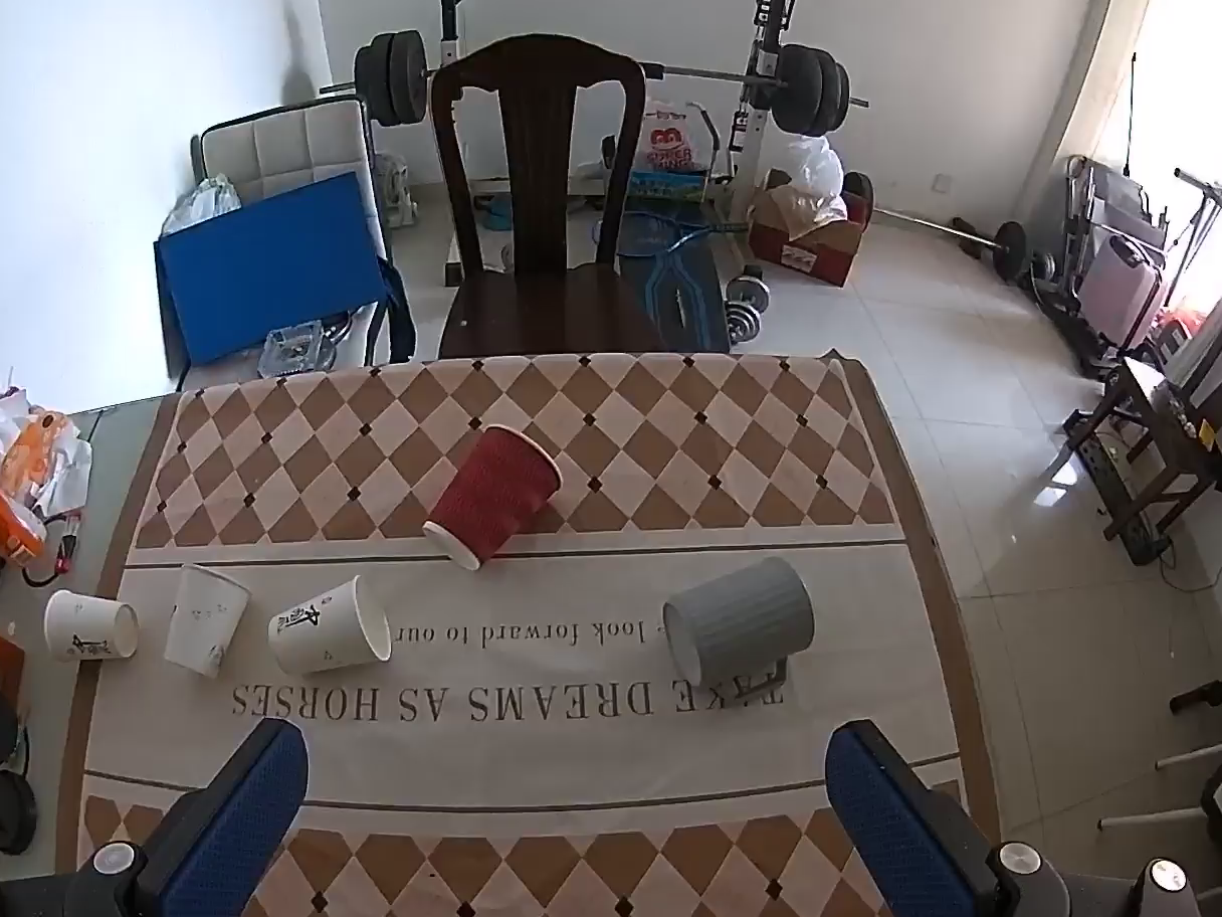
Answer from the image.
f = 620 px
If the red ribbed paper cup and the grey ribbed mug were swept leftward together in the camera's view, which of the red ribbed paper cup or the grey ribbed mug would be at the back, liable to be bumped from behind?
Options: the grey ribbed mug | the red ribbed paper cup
the grey ribbed mug
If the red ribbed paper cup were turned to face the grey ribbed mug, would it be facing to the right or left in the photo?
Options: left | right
right
